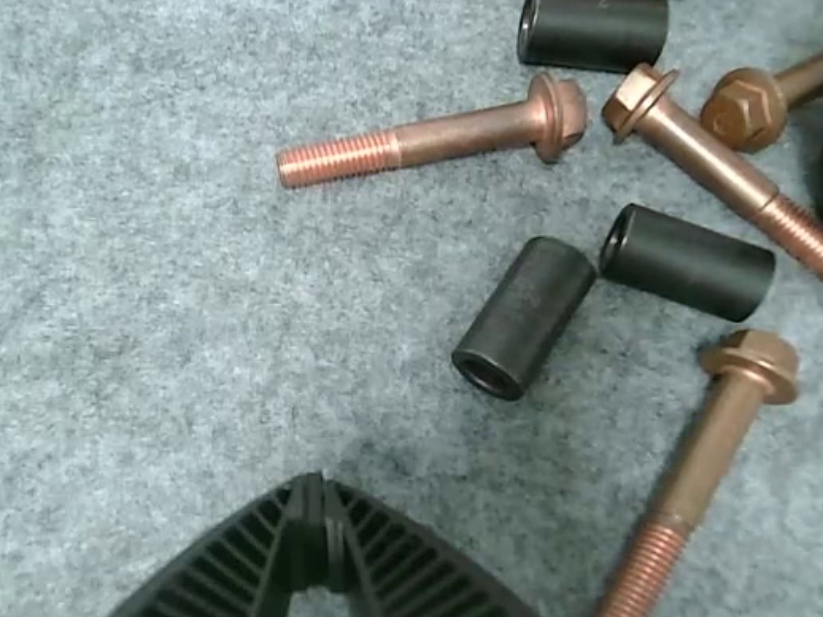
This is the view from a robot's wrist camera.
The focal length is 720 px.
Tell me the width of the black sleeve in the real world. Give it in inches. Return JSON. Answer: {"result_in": 0.7}
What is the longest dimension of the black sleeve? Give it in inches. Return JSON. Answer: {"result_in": 1.5}
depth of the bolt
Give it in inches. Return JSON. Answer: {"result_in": 6.0}
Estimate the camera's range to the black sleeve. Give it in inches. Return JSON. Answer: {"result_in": 6.1}
